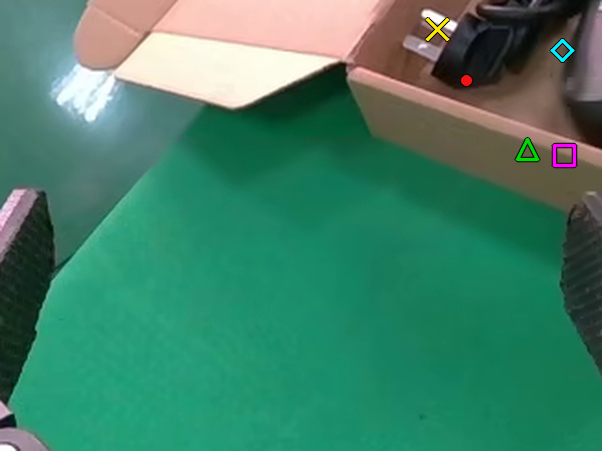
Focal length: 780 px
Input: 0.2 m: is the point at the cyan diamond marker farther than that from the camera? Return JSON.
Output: {"value": true}
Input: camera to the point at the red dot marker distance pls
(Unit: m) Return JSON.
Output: {"value_m": 0.383}
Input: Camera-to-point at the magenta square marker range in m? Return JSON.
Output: {"value_m": 0.308}
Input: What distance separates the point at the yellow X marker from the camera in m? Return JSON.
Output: {"value_m": 0.381}
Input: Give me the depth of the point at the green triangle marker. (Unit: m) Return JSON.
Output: {"value_m": 0.319}
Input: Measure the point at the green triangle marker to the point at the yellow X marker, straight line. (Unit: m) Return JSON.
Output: {"value_m": 0.093}
